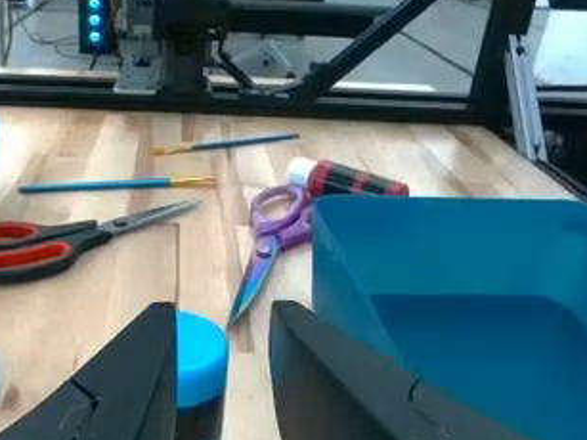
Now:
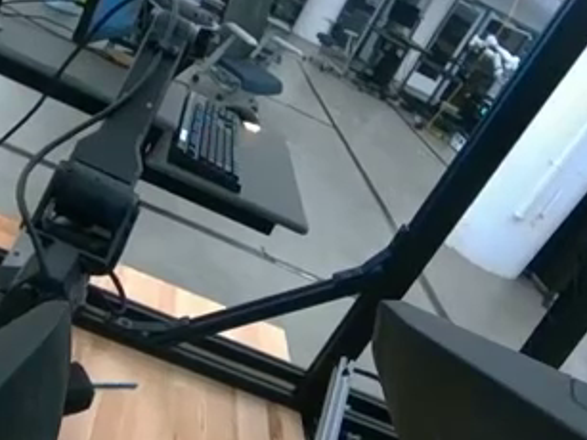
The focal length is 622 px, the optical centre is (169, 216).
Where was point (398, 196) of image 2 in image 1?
hidden
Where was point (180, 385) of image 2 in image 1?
[344, 129]
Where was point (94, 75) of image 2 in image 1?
out of view
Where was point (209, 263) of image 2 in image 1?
hidden
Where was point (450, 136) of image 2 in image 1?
out of view
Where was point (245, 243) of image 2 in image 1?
hidden
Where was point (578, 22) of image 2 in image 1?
out of view
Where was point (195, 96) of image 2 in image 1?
out of view
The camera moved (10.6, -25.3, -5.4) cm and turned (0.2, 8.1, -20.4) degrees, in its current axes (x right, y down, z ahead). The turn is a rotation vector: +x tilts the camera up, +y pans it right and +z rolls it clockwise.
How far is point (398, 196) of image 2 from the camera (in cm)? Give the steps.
In image 1: hidden, so can't triangulate
Depth by eye: about 458.3 cm
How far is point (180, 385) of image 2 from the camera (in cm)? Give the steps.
In image 1: (344, 129)
Lens distortion: small
With the camera's turn undone = (344, 129) rotated by (-0.2, -8.1, 20.4) degrees = (272, 183)
Parallax in y = 183 - 385 = -202 px
Pixels from centre = 183 - 216 = -33 px
Depth = (focal length * move down - pixels from centre * move ahead) / parallax = (622 * (-25.3) - (-33) * (-5.4)) / (-202) = (-15736.6 - 178.2) / (-202) = -15914.8 / (-202) = 78.8 cm
